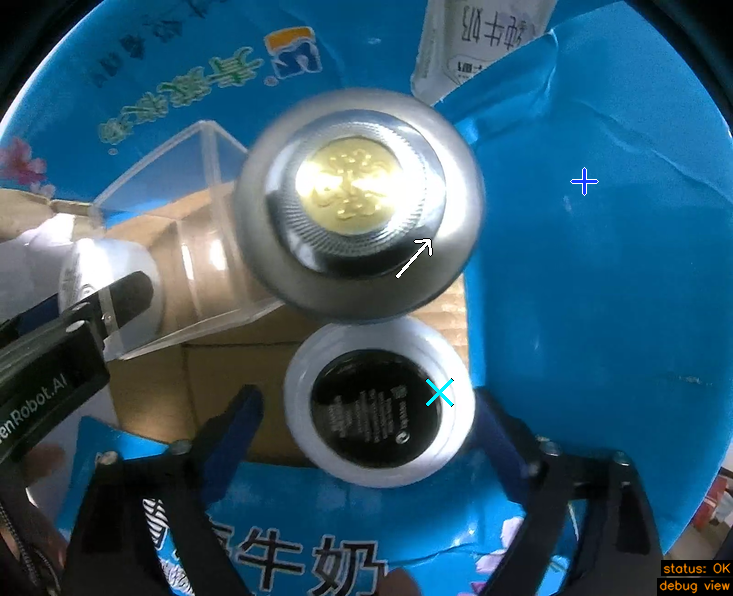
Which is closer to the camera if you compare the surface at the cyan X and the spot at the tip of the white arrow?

the spot at the tip of the white arrow

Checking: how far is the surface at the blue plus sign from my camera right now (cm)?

about 6.2 cm

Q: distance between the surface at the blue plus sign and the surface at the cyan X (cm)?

about 8.9 cm

